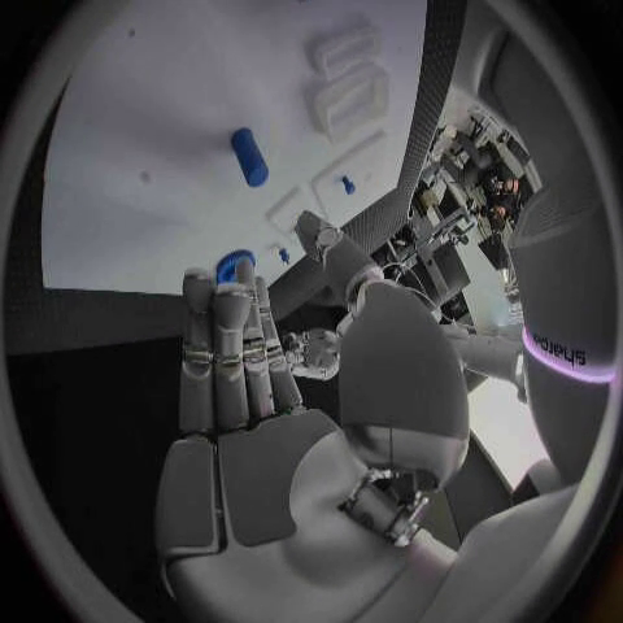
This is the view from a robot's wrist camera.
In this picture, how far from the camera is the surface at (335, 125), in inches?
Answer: 5.3 in.
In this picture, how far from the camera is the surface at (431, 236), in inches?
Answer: 39.3 in.
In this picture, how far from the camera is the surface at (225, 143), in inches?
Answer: 4.1 in.
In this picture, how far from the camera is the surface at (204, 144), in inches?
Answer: 3.8 in.
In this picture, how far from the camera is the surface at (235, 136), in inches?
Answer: 3.9 in.
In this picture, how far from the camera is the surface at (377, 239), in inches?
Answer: 21.6 in.
